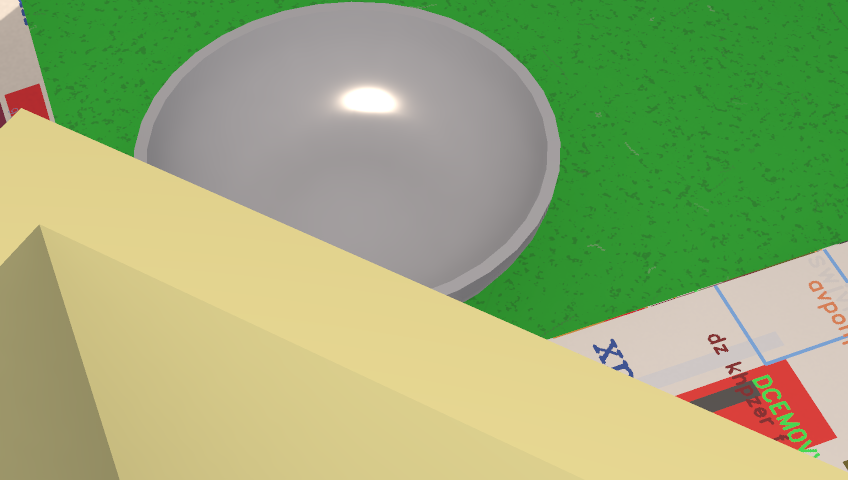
Would the point at <367, 40> be farther from the viewpoint than the point at <12, 109>? Yes or no? yes
Identify whichever of the bowl at <368, 137> and the point at <94, 182> lies farther from the camera. bowl at <368, 137>
How far from the camera would you say the point at <491, 409> is, in cm? A rough figure will do. 15
Is the point at <480, 143> nearer than 20 centimeters to the camera or not? Yes or no? no
How far away does the point at <769, 278> sit from the point where this was shot, in cm? A rough figure will do. 36
Tell me the distance from the camera to the point at <143, 155>. Measure in cm. A rough figure will do. 37
Estimate the distance that separates the point at <491, 409> and the point at <367, 40>. Measure in cm. A rough figure will do. 26
